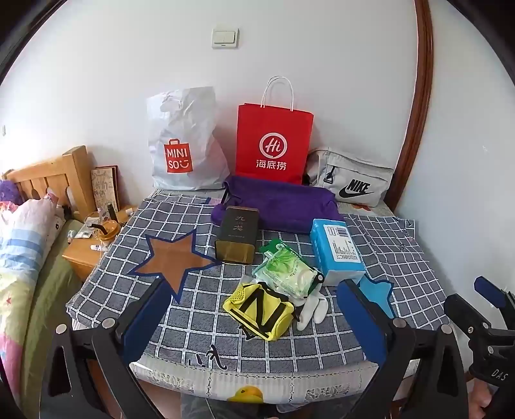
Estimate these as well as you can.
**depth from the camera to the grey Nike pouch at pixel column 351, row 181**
60.9 cm

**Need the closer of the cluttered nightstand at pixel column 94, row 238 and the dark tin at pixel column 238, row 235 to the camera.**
the dark tin

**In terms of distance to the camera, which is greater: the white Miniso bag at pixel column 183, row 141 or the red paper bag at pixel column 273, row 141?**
the red paper bag

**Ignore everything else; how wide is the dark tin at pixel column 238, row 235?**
7.5 cm

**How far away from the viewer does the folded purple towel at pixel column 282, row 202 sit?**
59.5 cm

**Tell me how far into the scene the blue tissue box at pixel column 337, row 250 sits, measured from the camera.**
37.8 cm

